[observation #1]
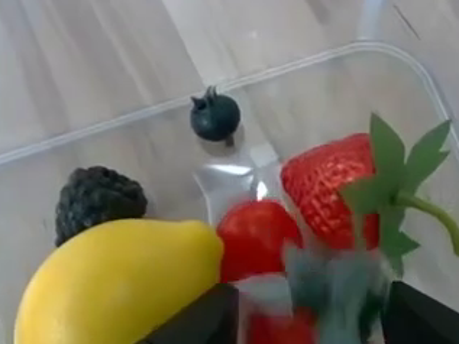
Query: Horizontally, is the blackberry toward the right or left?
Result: Left.
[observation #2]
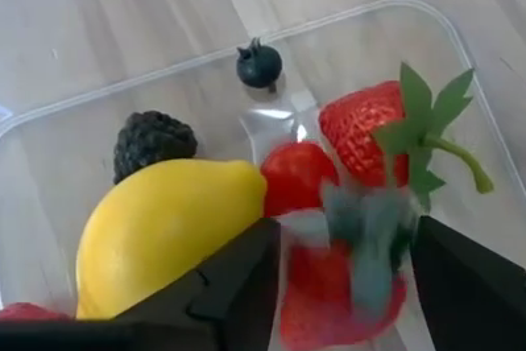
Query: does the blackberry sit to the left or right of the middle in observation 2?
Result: Left.
